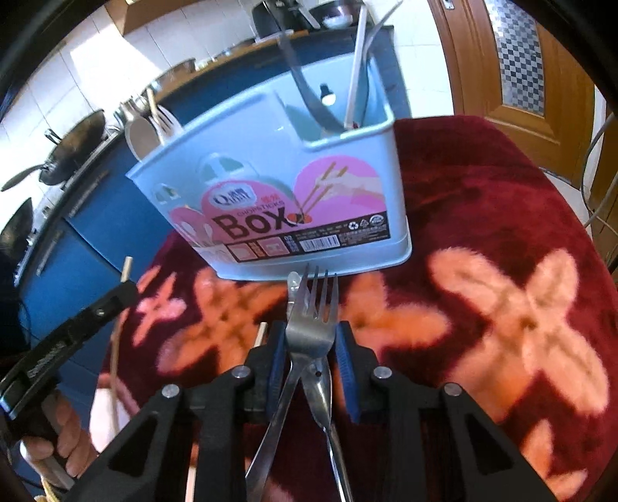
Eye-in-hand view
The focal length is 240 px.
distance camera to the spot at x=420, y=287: 0.15 meters.
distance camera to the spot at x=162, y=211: 0.16 meters.
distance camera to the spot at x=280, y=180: 0.12 meters.
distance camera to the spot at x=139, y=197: 0.48 meters.
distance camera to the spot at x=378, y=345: 0.13 meters.
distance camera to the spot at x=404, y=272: 0.16 meters.
